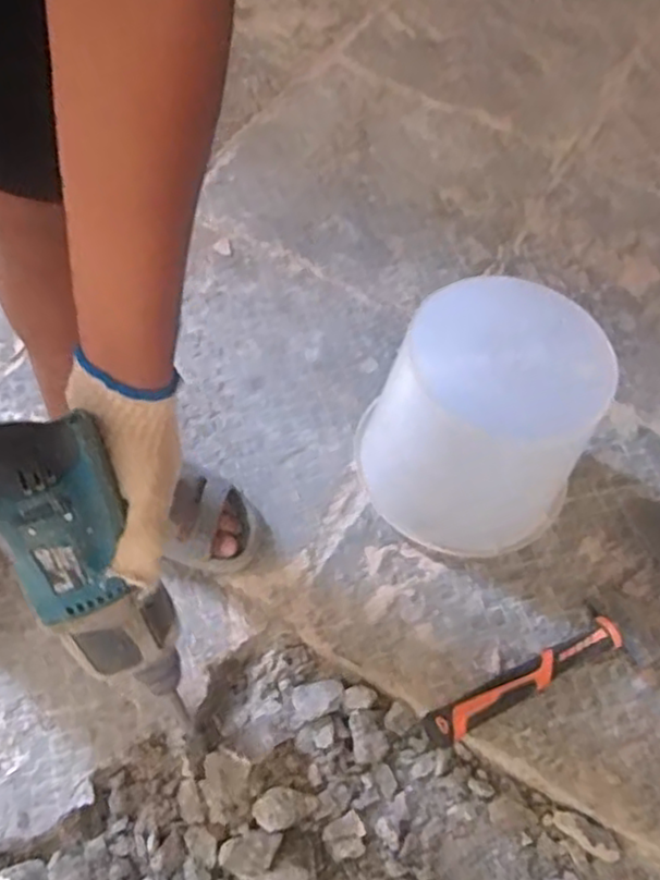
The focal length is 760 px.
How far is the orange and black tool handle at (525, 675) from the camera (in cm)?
83.4
